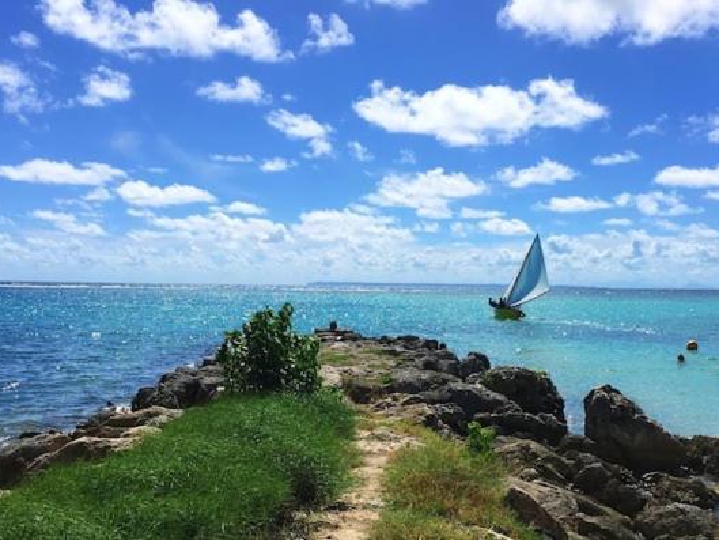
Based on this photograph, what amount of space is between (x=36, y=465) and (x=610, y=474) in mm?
11614

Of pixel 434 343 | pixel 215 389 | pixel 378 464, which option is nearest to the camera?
pixel 378 464

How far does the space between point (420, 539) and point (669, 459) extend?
520 inches

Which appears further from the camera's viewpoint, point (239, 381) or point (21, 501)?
point (239, 381)

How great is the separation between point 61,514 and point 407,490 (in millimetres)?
4989

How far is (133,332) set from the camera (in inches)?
2580

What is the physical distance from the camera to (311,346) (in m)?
19.1

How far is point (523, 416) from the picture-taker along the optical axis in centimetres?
2036

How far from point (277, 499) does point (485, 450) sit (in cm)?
447

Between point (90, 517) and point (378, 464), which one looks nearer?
point (90, 517)

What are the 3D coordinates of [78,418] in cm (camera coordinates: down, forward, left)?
(501, 2630, 950)

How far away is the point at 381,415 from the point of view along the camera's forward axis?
1915 cm

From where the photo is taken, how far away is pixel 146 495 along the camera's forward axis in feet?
31.3

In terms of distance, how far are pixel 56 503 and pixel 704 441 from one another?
1850cm

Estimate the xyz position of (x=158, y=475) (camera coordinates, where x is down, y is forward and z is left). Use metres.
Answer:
(2.71, 10.24, 2.65)

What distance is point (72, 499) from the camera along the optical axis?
31.4 feet

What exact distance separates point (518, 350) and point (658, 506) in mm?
37007

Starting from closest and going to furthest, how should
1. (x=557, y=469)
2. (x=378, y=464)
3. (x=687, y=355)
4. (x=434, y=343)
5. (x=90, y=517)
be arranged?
(x=90, y=517)
(x=378, y=464)
(x=557, y=469)
(x=434, y=343)
(x=687, y=355)

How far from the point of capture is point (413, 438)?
626 inches

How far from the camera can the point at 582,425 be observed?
1022 inches

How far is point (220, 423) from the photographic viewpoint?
13694 millimetres

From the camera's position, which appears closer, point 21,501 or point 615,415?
point 21,501

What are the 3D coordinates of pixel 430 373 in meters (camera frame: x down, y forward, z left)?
(3.25, 24.28, -2.22)
